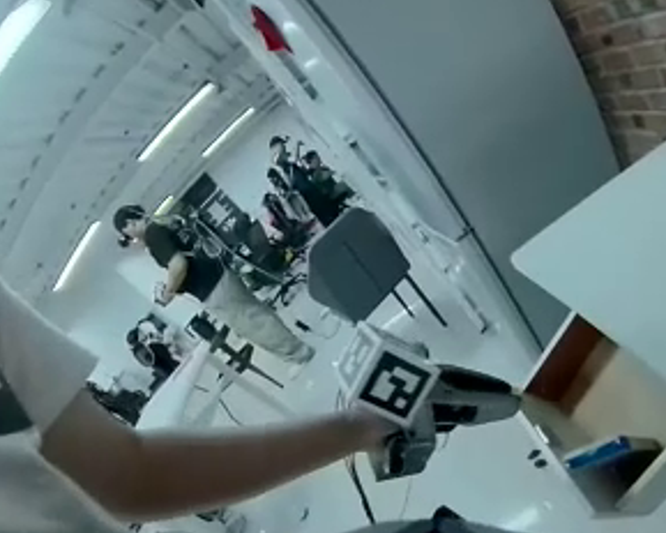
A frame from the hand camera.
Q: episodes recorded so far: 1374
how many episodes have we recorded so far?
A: 1374 episodes
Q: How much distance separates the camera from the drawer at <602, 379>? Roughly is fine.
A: ~480 mm.
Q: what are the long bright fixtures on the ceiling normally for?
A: Lighting the room
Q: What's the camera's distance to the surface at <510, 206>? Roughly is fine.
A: ~850 mm.
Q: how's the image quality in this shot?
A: It's a bit soft and low-res, with a cool tint and blurry background.
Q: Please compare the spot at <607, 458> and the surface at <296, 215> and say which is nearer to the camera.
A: The spot at <607, 458>.
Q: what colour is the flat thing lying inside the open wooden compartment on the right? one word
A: Blue
